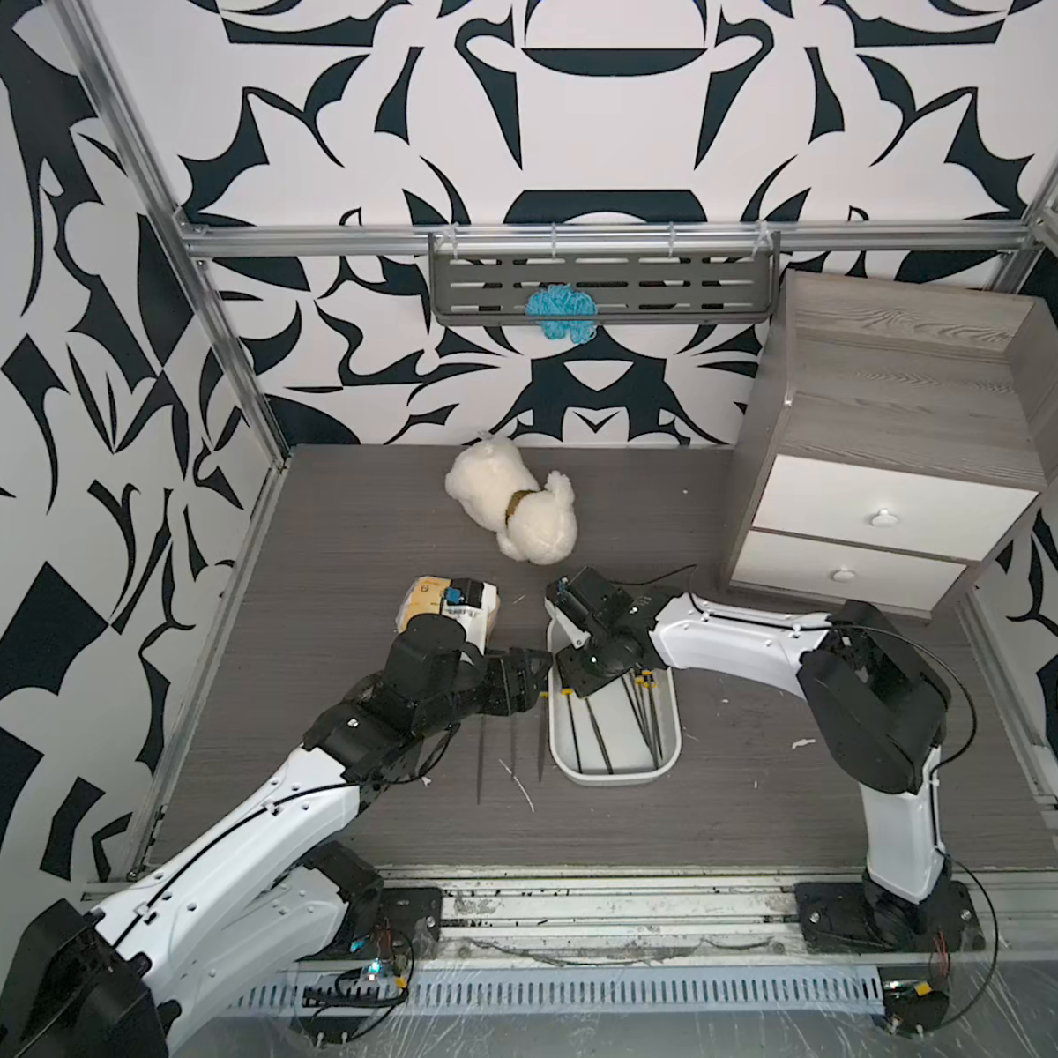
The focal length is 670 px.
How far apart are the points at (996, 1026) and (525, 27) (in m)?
1.199
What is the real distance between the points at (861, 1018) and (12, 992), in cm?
75.0
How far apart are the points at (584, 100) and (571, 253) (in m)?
0.187
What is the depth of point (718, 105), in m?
0.833
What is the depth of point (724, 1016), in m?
0.703
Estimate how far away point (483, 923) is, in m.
0.763
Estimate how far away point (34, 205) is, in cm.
70.3
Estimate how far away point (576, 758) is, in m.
0.875
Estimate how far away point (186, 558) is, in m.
0.995
